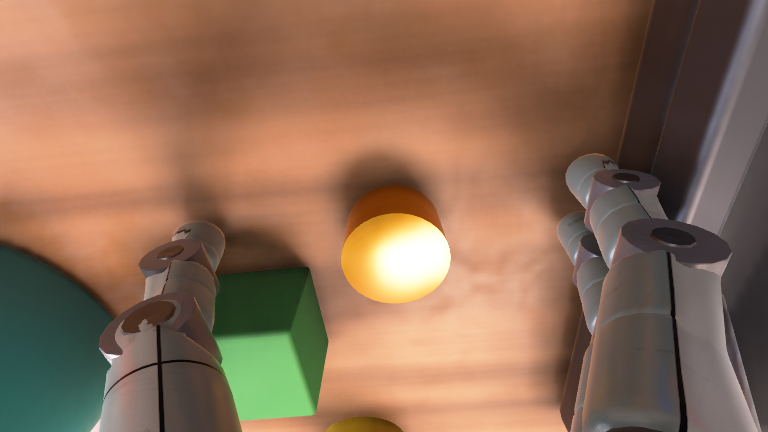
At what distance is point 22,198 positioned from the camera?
0.14 metres

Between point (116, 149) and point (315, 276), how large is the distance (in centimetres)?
9.3

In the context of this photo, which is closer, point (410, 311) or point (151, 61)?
point (151, 61)

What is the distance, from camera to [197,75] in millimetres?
114

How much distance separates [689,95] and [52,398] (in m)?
0.24

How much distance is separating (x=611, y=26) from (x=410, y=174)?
0.269 ft

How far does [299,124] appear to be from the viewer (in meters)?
0.12

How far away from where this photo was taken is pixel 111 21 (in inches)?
4.18

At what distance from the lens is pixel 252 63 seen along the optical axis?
0.368ft

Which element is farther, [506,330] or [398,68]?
[506,330]

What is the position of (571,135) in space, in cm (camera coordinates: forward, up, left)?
(12.4, 3.0, -7.1)

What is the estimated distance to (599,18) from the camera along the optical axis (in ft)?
0.35

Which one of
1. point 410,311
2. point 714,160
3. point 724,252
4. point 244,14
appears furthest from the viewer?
point 410,311

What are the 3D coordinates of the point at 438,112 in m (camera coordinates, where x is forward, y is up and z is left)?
(0.120, 0.038, -0.020)

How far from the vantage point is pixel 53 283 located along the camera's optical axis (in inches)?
5.70

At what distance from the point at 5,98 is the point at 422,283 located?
164 millimetres

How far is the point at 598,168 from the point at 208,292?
0.13 meters

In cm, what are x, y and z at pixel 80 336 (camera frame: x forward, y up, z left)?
(14.6, -5.4, 13.5)

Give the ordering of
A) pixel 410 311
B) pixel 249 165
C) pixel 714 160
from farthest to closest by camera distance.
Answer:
pixel 410 311
pixel 249 165
pixel 714 160

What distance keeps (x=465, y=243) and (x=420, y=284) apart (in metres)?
0.04

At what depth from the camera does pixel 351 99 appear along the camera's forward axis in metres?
0.12

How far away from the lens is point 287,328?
0.12m
